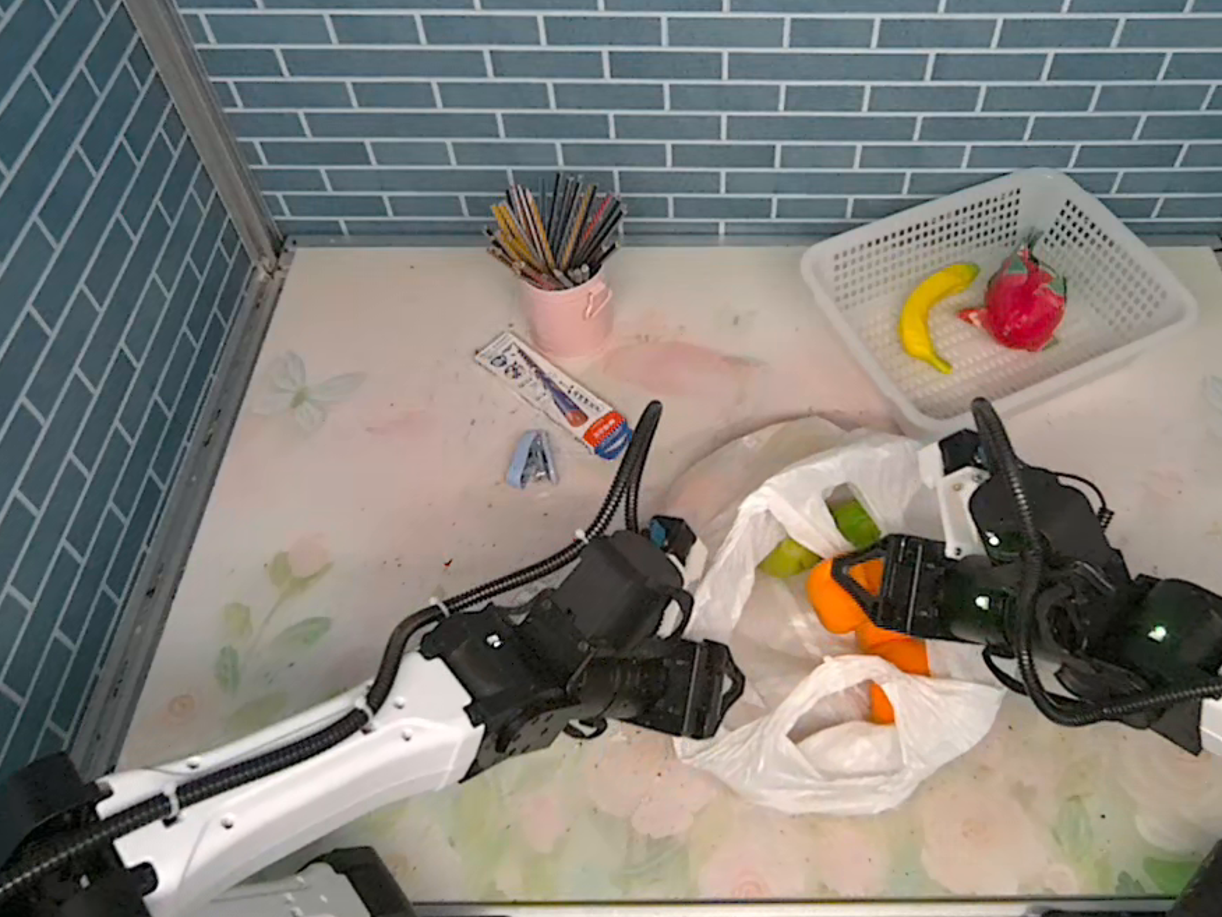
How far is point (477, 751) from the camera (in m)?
0.563
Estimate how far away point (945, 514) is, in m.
0.885
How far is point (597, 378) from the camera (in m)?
1.112
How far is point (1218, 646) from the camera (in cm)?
57.3
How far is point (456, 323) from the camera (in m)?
1.164
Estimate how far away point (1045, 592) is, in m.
0.598
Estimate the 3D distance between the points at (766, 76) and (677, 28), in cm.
10.9
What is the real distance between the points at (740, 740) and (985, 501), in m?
0.294
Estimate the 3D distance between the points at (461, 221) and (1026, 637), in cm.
86.2
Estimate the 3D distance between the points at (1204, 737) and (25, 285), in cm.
91.3
